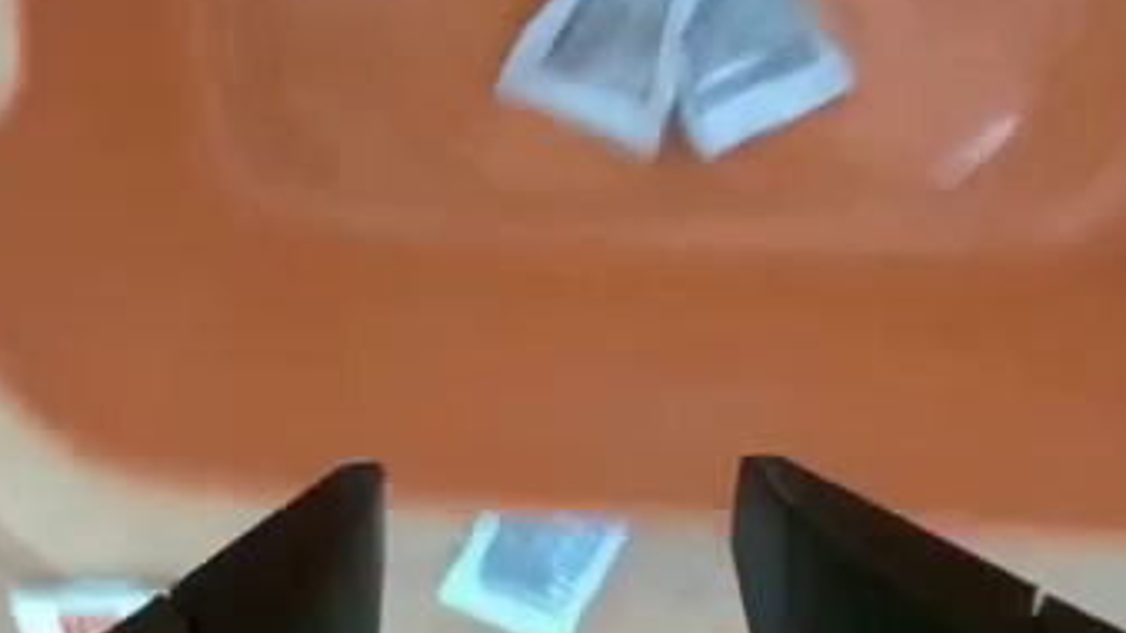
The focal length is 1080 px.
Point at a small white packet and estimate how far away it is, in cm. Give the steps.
Position in the image: (531, 571)
Edge pixels: (472, 534), (594, 595)
Size in pixels = √((594 − 472)² + (595 − 534)²) = 136 px
Real size ≈ 3.0 cm
Depth = focal length × real size ÷ size in pixels = 1080 × 3.0 ÷ 136 = 23.8 cm
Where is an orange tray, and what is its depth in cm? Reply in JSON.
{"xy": [1094, 288], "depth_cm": 18.6}
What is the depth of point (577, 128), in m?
0.198
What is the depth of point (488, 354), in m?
0.176
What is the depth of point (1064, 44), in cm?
18.3
